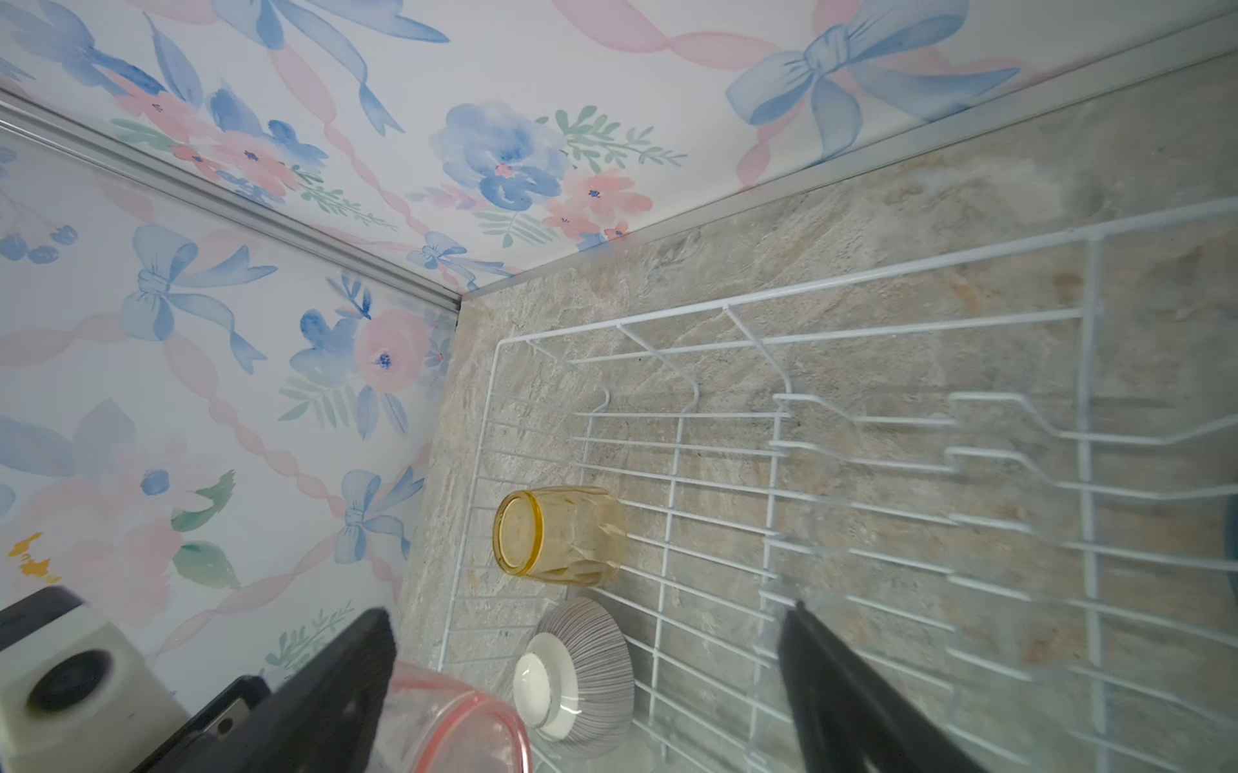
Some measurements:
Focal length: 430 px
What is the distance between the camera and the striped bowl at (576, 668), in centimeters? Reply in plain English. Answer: The estimated depth of the striped bowl at (576, 668) from the camera is 33.3 cm.
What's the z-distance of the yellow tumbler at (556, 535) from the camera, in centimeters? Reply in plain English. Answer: From where the picture was taken, the yellow tumbler at (556, 535) is about 33.7 cm away.
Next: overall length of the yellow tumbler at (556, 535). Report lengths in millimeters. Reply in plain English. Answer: The longest measurement of the yellow tumbler at (556, 535) is around 116 mm.
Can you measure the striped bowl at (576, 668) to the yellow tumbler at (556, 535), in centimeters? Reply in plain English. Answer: distance from the striped bowl at (576, 668) to the yellow tumbler at (556, 535) is roughly 9.6 cm
